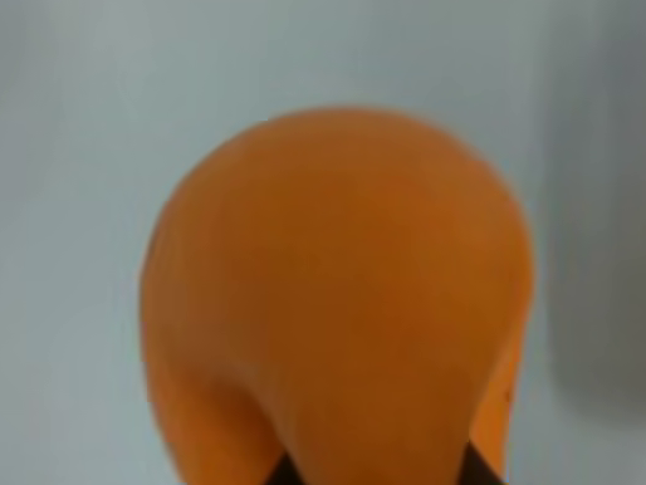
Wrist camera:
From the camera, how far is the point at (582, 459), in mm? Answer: About 335 mm
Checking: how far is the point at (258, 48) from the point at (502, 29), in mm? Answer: About 96 mm
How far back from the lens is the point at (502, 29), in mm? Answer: About 303 mm
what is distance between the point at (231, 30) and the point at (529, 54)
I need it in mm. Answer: About 118 mm
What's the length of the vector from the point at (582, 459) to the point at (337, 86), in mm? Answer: About 196 mm
